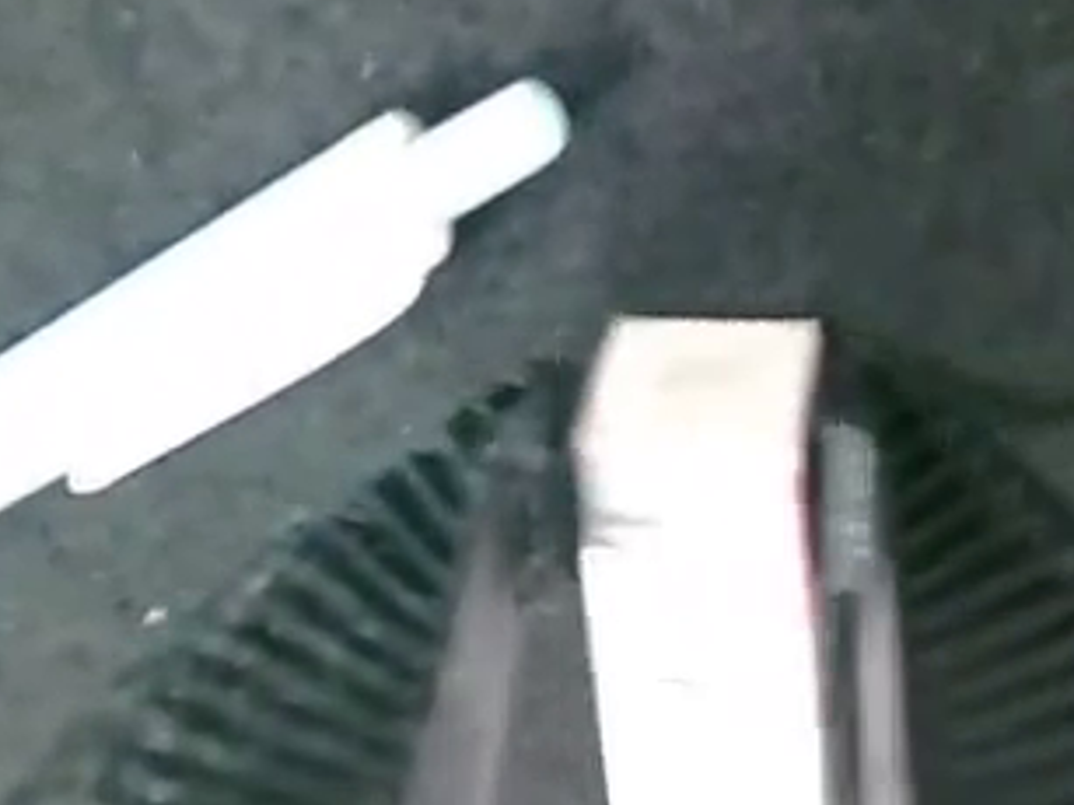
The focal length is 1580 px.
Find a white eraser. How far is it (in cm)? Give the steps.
Location: (701, 589)
Endpoints: (589, 639), (817, 635)
Size in pixels = √((817 - 589)² + (639 - 635)²) = 228 px
True size ≈ 1.9 cm
Depth = focal length · true size / size in pixels = 1580 · 1.9 / 228 = 13.2 cm
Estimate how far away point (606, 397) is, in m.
0.123
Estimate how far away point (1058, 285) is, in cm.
11.7
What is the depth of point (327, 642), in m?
0.101
